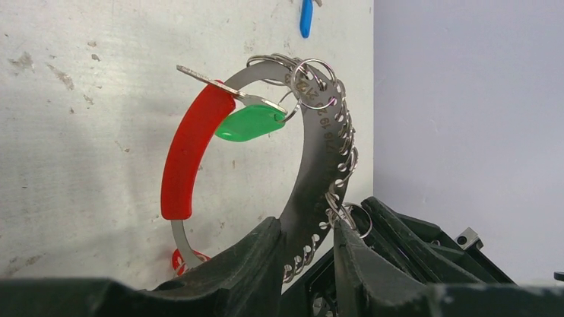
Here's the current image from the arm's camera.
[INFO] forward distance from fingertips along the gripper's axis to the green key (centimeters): 4.6
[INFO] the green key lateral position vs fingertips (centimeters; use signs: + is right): -2.6
